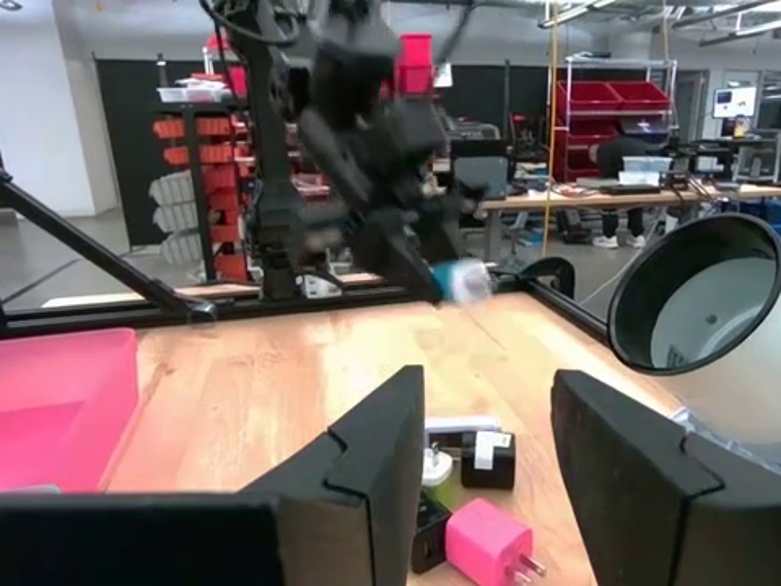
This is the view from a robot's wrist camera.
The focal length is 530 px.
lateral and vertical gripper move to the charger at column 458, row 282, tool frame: 5 mm right; 68 mm down
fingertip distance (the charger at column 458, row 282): 273 mm
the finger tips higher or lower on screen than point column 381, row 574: higher
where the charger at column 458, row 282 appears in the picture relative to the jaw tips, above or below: above
